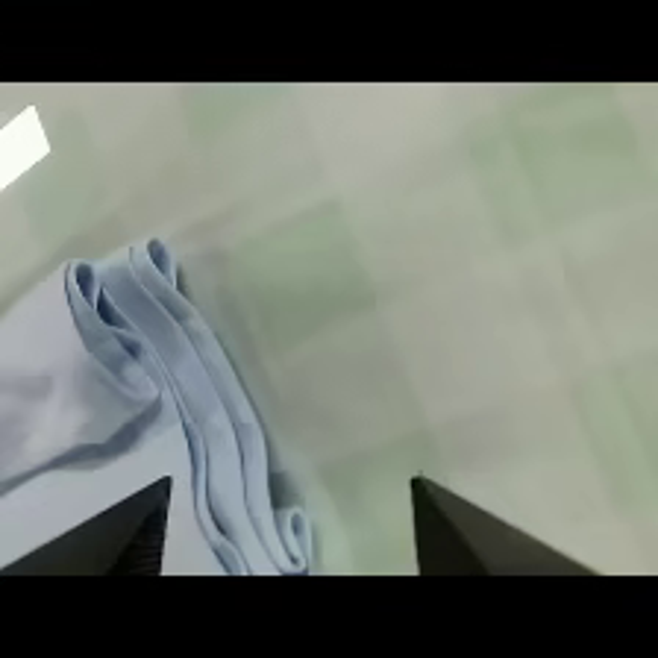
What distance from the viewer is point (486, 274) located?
19.1 cm

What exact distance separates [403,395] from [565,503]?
53 millimetres

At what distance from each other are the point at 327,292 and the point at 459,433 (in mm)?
60

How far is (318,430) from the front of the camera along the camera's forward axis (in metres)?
0.22

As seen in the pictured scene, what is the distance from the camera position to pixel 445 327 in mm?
197

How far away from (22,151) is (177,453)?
141mm

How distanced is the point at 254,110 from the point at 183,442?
113 millimetres

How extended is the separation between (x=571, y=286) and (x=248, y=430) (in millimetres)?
109

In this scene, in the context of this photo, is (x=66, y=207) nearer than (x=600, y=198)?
No

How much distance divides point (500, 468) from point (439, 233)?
70 millimetres

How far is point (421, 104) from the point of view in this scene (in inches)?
7.76

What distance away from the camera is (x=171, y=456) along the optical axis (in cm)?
23.0

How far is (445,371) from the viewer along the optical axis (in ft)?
0.65

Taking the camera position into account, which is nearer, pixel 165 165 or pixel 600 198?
pixel 600 198

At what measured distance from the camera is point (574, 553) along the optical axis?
0.18 metres

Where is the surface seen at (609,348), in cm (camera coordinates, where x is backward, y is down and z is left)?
(-17.7, -0.5, -8.5)

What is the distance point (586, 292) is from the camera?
0.18m

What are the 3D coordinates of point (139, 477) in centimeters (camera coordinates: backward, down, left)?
(-23.8, 3.9, 5.2)

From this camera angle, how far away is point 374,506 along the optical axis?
8.23 inches

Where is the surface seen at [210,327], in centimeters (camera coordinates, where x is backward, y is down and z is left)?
(-23.4, -1.4, 2.6)
